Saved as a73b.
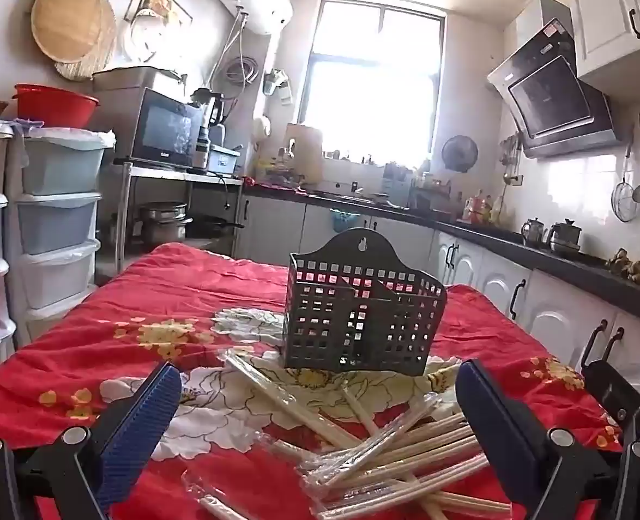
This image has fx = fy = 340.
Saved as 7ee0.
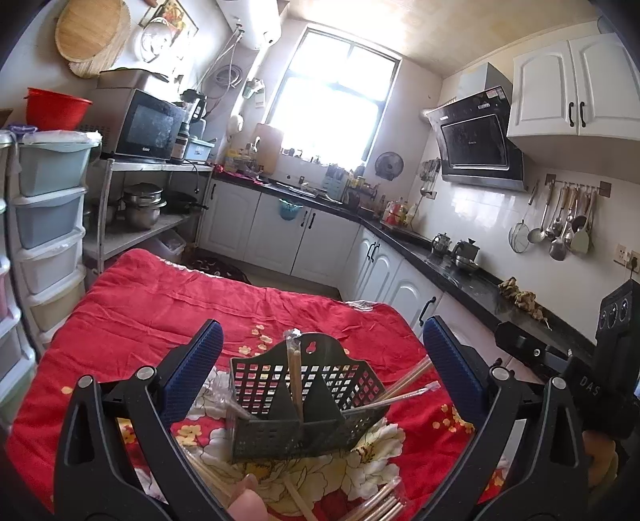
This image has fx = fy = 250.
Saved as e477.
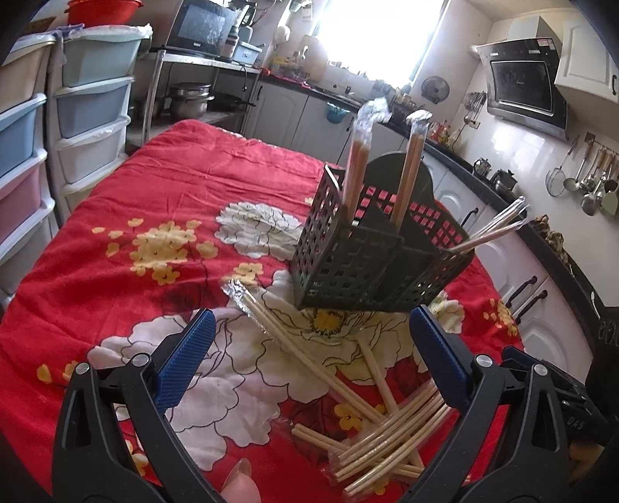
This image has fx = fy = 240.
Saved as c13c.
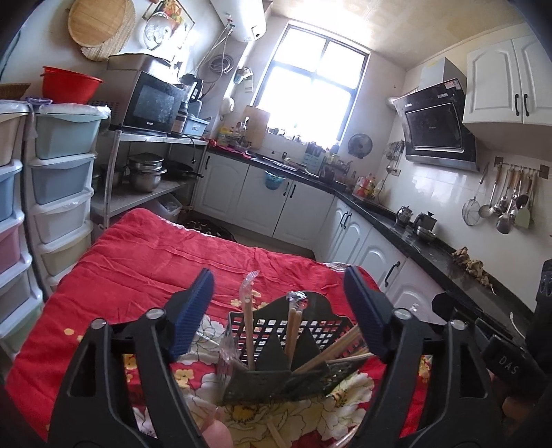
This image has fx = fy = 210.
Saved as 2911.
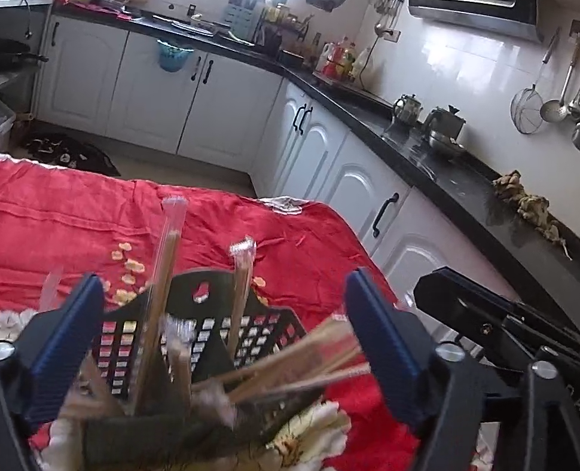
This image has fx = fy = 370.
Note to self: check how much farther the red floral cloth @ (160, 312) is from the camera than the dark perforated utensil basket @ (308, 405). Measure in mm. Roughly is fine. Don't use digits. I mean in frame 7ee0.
One hundred twenty-one millimetres.

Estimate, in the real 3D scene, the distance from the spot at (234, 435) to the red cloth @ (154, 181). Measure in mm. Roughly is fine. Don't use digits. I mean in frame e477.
Three hundred twenty-six millimetres.

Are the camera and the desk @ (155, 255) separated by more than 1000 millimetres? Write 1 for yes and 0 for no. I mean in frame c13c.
0

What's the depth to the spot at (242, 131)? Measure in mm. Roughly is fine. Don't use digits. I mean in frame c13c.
Two thousand one hundred three millimetres.

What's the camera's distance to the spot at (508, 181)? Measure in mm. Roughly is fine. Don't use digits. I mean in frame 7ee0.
One thousand fifty-six millimetres.

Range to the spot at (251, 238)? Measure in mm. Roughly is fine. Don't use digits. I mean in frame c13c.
Two thousand sixty-six millimetres.

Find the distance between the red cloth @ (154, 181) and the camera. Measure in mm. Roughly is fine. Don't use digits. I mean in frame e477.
Two hundred eighty-four millimetres.

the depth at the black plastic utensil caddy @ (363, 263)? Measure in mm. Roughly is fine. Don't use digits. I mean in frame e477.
One hundred ninety-nine millimetres.

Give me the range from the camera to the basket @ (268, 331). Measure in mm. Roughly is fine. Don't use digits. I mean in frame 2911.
Three hundred ten millimetres.

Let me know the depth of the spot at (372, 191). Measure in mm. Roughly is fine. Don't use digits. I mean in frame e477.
Two hundred thirty-six millimetres.

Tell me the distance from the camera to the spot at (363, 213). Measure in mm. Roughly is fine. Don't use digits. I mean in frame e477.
Two hundred forty-two millimetres.

